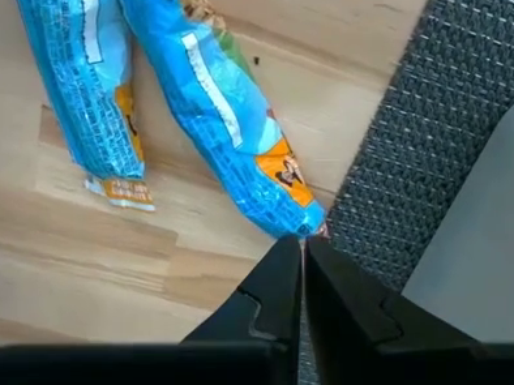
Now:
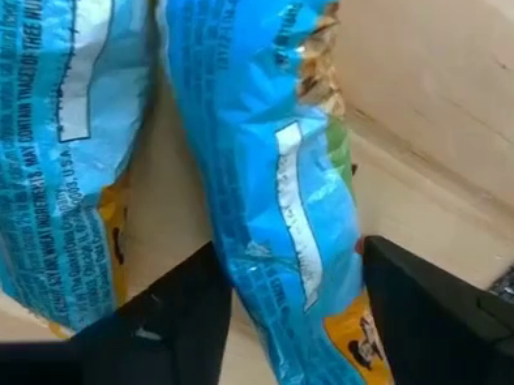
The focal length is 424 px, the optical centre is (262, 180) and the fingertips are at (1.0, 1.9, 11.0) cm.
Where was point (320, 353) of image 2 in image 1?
[253, 175]
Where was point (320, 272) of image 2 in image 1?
[235, 120]
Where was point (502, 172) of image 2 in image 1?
[349, 43]
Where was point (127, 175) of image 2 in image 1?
[131, 88]
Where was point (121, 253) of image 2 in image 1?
[135, 130]
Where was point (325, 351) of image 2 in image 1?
[257, 175]
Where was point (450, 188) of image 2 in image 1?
[321, 61]
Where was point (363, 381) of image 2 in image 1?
[287, 193]
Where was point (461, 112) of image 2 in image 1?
[310, 11]
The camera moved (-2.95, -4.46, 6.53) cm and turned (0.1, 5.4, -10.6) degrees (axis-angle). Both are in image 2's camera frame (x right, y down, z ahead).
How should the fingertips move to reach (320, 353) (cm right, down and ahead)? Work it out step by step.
Same point in image 1: (253, 175)
Lens distortion: small
With the camera's turn undone = (253, 175) rotated by (-0.1, -5.4, 10.6) degrees = (214, 170)
Shift in y = 170 − 353 = -183 px
Pixels from centre = 170 − 180 = -10 px
Depth = (focal length × move down − pixels from centre × move ahead) ÷ shift = (424 × (-4.46) − (-10) × 6.53) ÷ (-183) = (-1891.04 − (-65.3)) ÷ (-183) = -1825.74 ÷ (-183) = 10.0 cm
Right of the camera = (x − centre x) × depth ÷ focal length = (320 − 262) × 10.0 ÷ 424 = 1.4 cm
Down from the camera = (y − centre y) × depth ÷ focal length = (353 − 180) × 10.0 ÷ 424 = 4.1 cm
From the fingertips = (right, down, depth) − fingertips = (1.4, 4.1, 10.0) − (1.0, 1.9, 11.0) = (0.4, 2.2, -1.0) cm
Would closing now pinch that exact spot? maybe
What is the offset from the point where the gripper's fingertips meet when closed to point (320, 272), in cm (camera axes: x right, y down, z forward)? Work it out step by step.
Same point in image 1: (235, 120)
Lens distortion: small
With the camera's turn undone = (235, 120) rotated by (-0.1, -5.4, 10.6) degrees = (206, 113)
Shift in y = 113 − 272 = -159 px
Pixels from centre = 113 − 180 = -67 px
Depth = (focal length × move down − pixels from centre × move ahead) ÷ shift = (424 × (-4.46) − (-67) × 6.53) ÷ (-159) = (-1891.04 − (-437.51)) ÷ (-159) = -1453.53 ÷ (-159) = 9.1 cm
Right of the camera = (x − centre x) × depth ÷ focal length = (320 − 262) × 9.1 ÷ 424 = 1.2 cm
Down from the camera = (y − centre y) × depth ÷ focal length = (272 − 180) × 9.1 ÷ 424 = 2.0 cm
From the fingertips = (right, down, depth) − fingertips = (1.2, 2.0, 9.1) − (1.0, 1.9, 11.0) = (0.2, 0.1, -1.9) cm
Would closing now pinch that exact spot? yes
